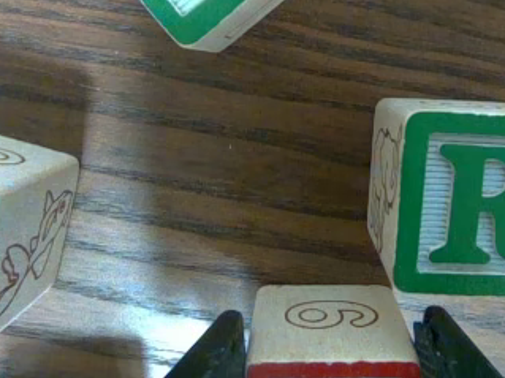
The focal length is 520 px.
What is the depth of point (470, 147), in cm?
7.9
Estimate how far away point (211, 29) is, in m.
0.074
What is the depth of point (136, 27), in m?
0.102
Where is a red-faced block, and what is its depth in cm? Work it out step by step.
Pixel: (334, 366)
Edge pixels: (247, 364), (418, 364)
Size in the image = 418 - 247 = 171 px
Real size ~ 2.6 cm
Depth = focal length * real size / size in the image = 520 * 2.6 / 171 = 7.9 cm
